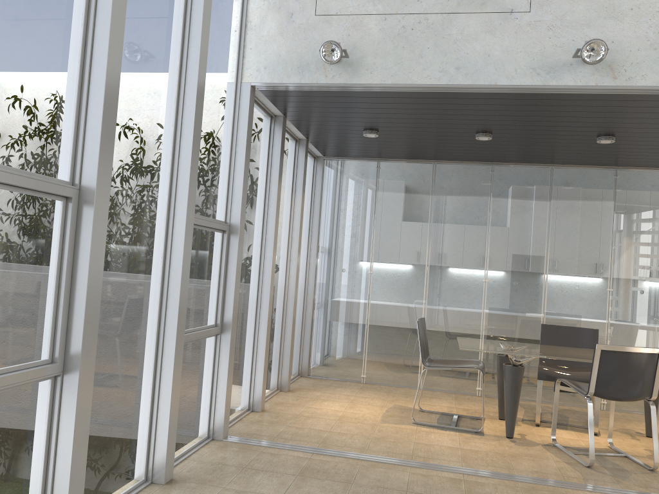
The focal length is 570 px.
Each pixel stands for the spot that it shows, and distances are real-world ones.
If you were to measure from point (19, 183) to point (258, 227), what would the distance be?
298cm

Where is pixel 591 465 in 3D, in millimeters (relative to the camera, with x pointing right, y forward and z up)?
(1929, 4209, -1611)

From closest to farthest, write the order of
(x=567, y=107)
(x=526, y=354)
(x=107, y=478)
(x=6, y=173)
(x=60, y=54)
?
(x=6, y=173), (x=60, y=54), (x=107, y=478), (x=567, y=107), (x=526, y=354)

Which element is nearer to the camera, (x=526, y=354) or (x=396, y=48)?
(x=396, y=48)

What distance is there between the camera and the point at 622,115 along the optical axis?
4462 millimetres

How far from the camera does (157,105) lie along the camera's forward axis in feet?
10.5

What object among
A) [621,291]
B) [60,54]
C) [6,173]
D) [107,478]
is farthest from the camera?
[621,291]

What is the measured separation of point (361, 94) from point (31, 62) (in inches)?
104

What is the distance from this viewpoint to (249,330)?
16.5 feet

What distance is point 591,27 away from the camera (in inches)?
153

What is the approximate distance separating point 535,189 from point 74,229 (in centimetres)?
538

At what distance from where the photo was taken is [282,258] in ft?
19.4

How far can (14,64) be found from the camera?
7.05ft

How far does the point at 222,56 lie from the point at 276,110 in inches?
41.0

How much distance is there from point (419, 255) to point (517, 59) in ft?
10.3

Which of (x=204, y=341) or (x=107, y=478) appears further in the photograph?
(x=204, y=341)

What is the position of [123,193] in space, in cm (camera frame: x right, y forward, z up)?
(-106, 293, 27)

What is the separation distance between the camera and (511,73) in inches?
156

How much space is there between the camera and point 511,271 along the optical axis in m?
6.54

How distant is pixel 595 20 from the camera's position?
12.7ft

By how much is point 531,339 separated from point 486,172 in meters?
1.98

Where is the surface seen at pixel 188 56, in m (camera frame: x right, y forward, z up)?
(-0.85, 3.45, 1.15)

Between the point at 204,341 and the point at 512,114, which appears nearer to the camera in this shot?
the point at 204,341
